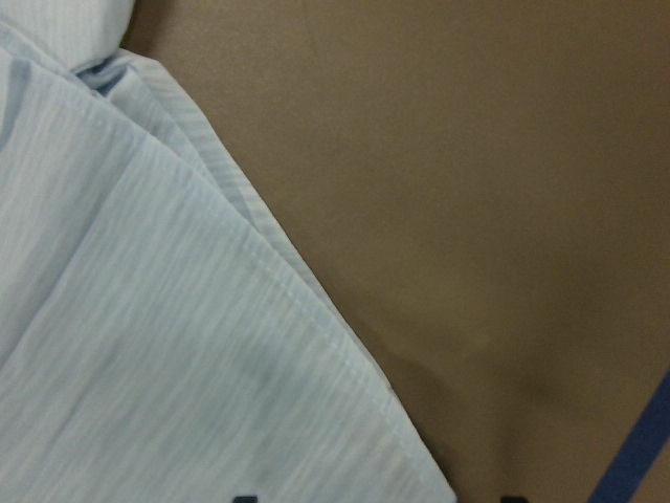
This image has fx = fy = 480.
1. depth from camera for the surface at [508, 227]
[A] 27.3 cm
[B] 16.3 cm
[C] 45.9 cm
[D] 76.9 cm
[B] 16.3 cm
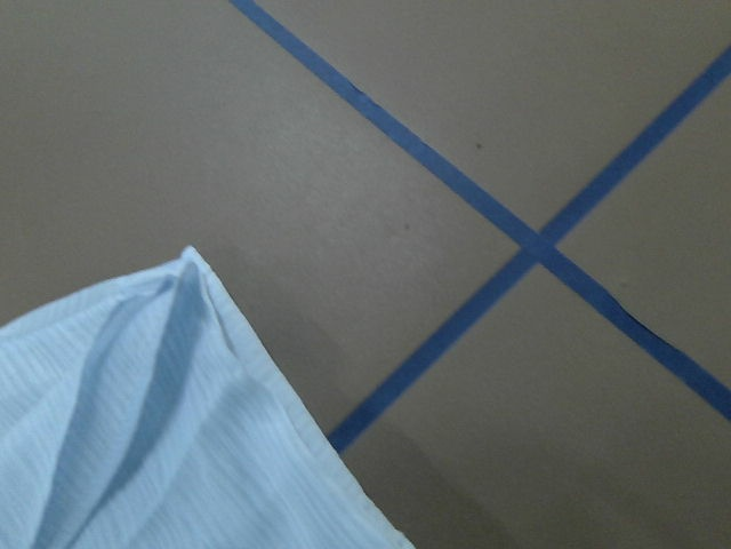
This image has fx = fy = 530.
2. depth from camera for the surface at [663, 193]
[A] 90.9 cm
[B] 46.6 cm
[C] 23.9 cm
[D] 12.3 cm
[C] 23.9 cm
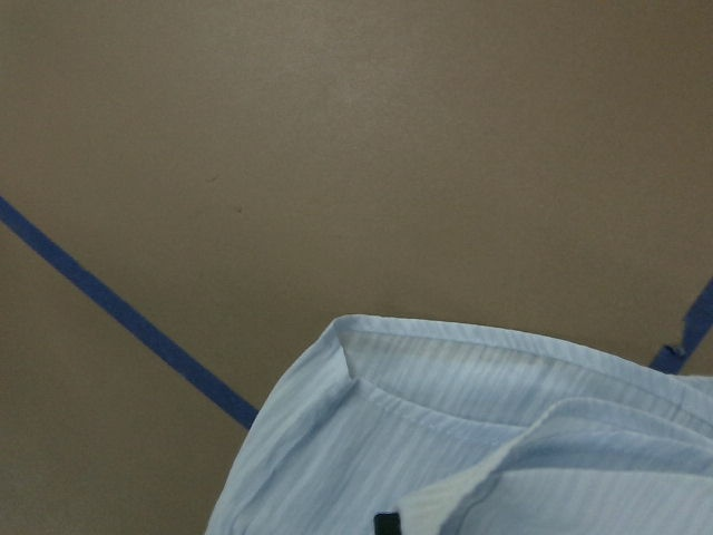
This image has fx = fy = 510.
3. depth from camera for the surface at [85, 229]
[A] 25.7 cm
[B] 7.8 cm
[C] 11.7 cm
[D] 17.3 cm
[A] 25.7 cm
